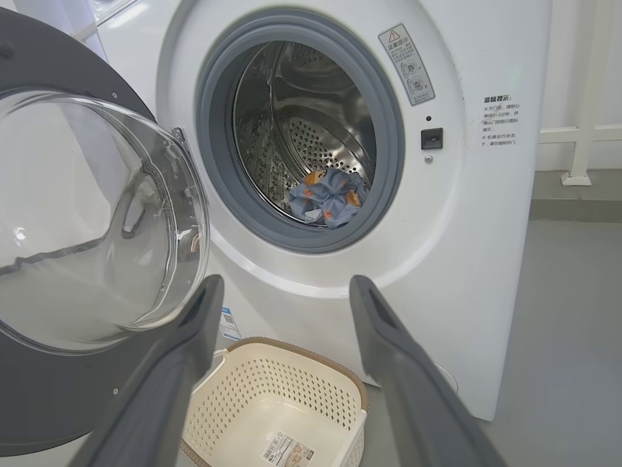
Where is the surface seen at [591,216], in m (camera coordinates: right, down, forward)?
(0.733, -0.043, 0.875)

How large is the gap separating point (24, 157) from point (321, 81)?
20.65 inches

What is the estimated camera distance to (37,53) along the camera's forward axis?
0.264m

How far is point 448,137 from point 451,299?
0.634 ft

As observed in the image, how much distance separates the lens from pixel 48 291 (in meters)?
0.250

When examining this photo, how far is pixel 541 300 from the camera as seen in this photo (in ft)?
2.268

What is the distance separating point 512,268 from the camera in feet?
1.151

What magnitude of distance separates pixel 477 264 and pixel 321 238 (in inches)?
8.06

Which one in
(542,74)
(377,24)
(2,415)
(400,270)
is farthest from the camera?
(400,270)

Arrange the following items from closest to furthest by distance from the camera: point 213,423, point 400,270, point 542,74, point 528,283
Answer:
point 542,74
point 400,270
point 213,423
point 528,283

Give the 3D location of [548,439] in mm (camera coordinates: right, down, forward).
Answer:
(333, 289, 458)

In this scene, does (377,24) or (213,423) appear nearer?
(377,24)

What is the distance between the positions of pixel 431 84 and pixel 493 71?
55 millimetres

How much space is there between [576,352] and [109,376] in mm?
727

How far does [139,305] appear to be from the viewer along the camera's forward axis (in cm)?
33.1

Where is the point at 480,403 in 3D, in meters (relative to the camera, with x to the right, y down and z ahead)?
(0.238, 0.239, 0.461)

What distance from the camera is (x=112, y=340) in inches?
12.47

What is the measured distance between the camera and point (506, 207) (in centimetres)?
32.5

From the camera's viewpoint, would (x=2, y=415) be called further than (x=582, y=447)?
No

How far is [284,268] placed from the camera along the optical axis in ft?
1.779

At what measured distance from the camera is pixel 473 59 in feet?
0.920

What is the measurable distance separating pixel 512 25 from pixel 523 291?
620 millimetres
